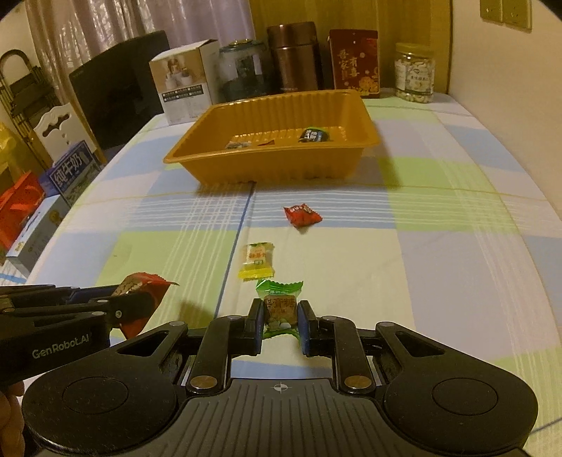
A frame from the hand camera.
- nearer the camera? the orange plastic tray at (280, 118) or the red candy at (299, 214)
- The red candy
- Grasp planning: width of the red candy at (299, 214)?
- 3.2 cm
